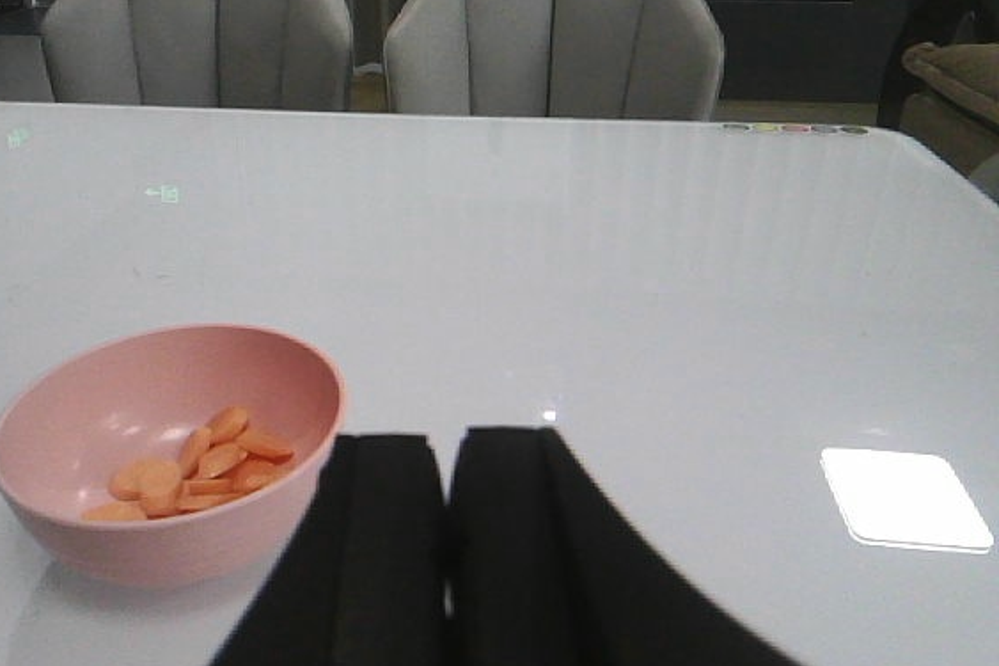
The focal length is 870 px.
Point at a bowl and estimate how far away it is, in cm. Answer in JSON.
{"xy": [125, 402], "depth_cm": 38.7}
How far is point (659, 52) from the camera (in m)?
1.106
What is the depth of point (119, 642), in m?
0.315
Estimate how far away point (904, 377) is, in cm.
46.0
